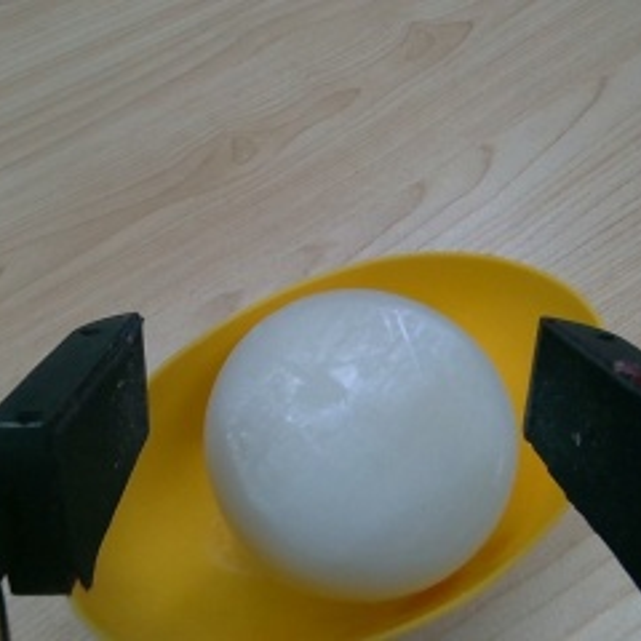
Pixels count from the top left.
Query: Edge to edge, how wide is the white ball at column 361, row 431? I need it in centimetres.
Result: About 6.1 cm.
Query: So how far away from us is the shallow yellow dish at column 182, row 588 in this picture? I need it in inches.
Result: 5.1 in, roughly.
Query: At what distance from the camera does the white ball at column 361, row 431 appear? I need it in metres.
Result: It's roughly 0.112 m from the lens.
